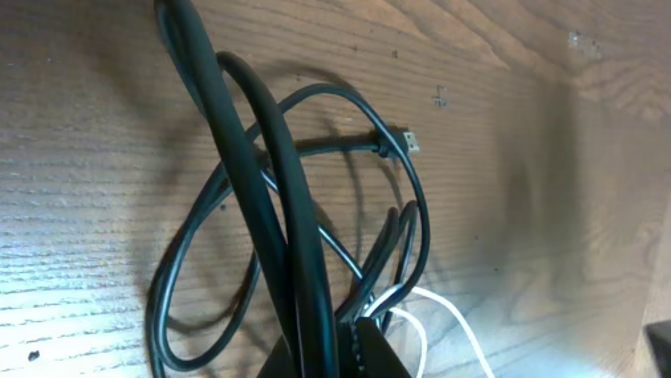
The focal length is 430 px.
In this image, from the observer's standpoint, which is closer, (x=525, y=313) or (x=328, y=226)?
(x=328, y=226)

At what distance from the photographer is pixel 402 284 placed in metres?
0.269

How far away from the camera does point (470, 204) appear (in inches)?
12.65

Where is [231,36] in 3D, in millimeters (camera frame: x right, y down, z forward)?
(-42, -62, 173)

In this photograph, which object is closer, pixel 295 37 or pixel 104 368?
pixel 104 368

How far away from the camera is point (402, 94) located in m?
0.249

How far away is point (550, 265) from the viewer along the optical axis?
45.1 cm

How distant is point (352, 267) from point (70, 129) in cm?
14.7

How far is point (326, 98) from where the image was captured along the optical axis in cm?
21.3

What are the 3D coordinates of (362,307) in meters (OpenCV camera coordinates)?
(0.015, 0.066, 0.244)

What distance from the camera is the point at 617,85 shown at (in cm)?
48.8

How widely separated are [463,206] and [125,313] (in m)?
0.232

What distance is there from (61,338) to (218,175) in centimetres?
8.1

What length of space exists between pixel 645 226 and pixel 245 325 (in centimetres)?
73.0

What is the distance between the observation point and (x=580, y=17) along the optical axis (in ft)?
1.286

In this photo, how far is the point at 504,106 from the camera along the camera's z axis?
328 mm

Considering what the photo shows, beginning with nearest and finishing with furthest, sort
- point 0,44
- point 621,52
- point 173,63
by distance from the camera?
1. point 0,44
2. point 173,63
3. point 621,52

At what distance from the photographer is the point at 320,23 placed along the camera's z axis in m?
0.201

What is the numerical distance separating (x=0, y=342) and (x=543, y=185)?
405 mm

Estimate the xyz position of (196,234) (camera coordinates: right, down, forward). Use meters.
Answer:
(-0.058, 0.019, 0.179)

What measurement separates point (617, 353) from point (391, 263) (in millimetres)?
681

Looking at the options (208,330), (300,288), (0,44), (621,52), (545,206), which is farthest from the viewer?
(621,52)
